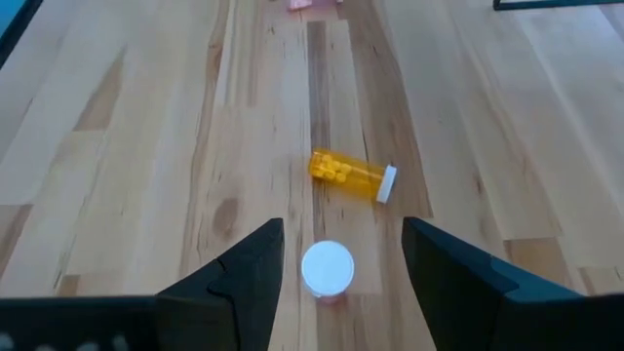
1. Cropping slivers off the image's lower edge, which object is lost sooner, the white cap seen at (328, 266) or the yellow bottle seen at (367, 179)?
the white cap
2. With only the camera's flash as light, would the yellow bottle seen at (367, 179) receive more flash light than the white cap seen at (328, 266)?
no
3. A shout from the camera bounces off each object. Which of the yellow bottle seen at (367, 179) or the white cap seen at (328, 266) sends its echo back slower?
the yellow bottle
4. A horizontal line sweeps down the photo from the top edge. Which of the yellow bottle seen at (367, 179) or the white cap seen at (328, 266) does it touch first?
the yellow bottle
